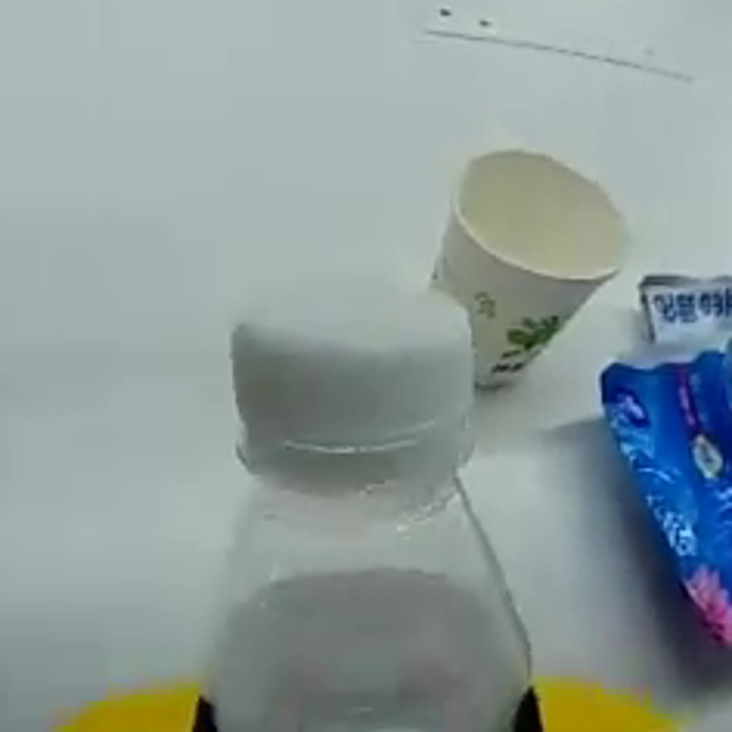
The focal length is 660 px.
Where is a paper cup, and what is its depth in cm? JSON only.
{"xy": [538, 234], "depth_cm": 23.8}
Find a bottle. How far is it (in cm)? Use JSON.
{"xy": [370, 668], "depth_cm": 8.2}
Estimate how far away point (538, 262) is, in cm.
23.1
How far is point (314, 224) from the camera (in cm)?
31.1
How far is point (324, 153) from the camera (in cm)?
34.2
